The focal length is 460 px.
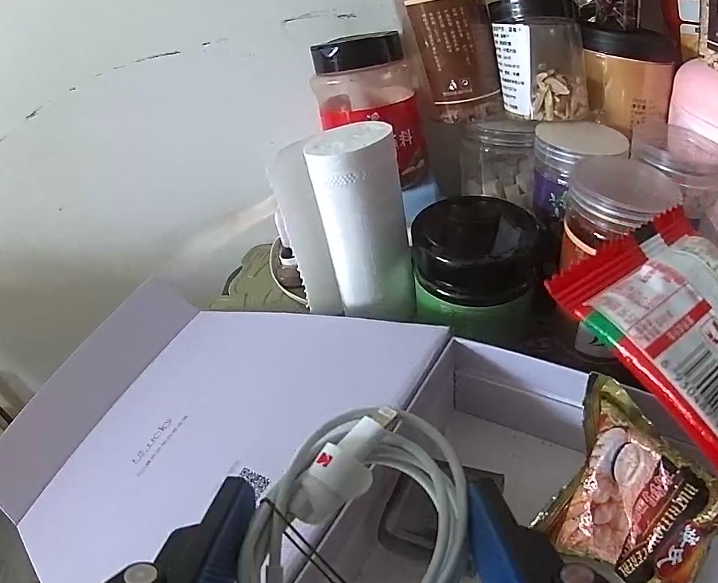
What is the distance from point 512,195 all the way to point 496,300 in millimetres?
106

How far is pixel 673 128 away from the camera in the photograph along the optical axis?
240 millimetres

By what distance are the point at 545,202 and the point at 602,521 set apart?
0.19m

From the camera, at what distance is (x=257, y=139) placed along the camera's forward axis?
0.37 m

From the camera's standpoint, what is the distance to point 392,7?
0.990ft

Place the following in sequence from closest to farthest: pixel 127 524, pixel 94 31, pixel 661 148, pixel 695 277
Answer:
pixel 695 277
pixel 127 524
pixel 661 148
pixel 94 31

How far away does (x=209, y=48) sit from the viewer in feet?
1.04

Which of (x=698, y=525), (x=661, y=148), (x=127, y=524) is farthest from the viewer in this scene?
(x=661, y=148)

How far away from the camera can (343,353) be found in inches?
9.49

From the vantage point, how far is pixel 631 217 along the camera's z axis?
0.628 ft

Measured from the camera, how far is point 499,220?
0.26 metres

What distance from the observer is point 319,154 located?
0.775ft

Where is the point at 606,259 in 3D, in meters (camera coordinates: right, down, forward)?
(0.064, -0.010, 0.110)

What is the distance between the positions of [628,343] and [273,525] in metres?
0.10

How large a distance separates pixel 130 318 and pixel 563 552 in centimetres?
34.9

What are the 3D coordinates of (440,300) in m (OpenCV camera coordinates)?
(0.045, 0.005, 0.260)

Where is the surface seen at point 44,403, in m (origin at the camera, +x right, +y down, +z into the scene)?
(-0.243, 0.076, 0.292)

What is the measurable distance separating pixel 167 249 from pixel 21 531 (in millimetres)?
291

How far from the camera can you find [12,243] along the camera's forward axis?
41.0 cm

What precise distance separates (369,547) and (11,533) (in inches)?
26.18

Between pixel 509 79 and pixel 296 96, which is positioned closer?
pixel 509 79

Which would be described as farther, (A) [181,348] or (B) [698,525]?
(A) [181,348]

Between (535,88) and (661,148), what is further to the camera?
(535,88)
